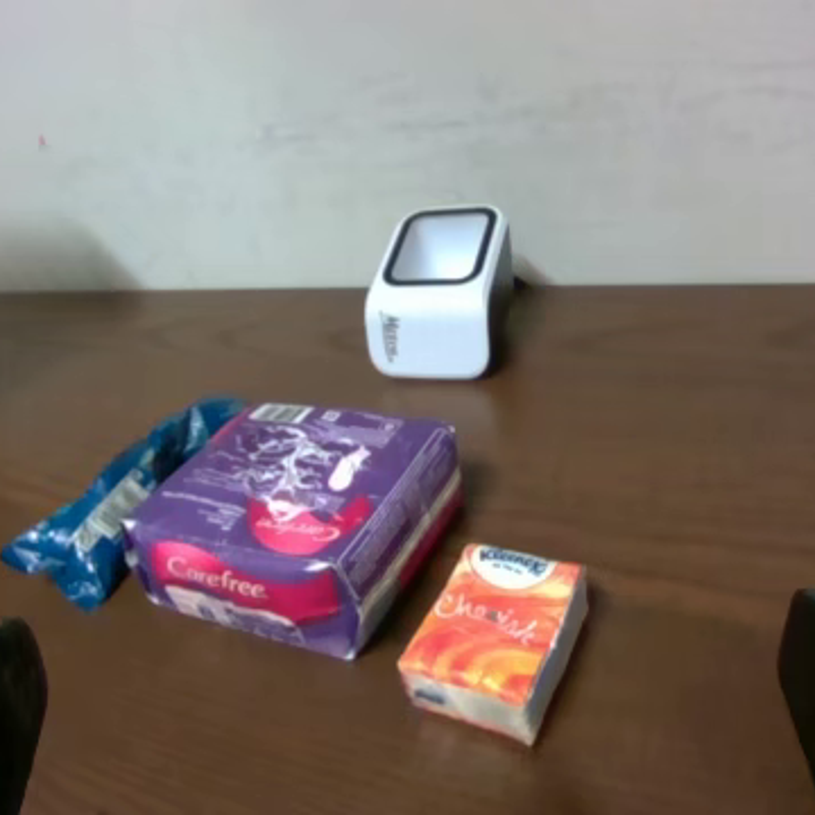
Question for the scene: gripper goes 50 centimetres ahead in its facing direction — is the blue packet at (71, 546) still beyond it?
No

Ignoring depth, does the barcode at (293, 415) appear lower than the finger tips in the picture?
No

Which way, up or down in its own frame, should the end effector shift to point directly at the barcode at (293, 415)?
Down

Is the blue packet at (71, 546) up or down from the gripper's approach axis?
Down

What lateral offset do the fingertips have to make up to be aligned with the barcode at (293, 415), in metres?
0.055 metres left

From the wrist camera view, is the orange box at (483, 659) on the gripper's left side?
No

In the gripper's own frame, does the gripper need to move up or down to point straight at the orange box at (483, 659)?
Down

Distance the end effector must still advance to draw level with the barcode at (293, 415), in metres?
Roughly 0.279 metres

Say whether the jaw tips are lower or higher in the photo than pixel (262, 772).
Higher

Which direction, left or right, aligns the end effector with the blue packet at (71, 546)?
Left

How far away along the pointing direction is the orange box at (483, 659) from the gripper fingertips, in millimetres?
Roughly 135 millimetres

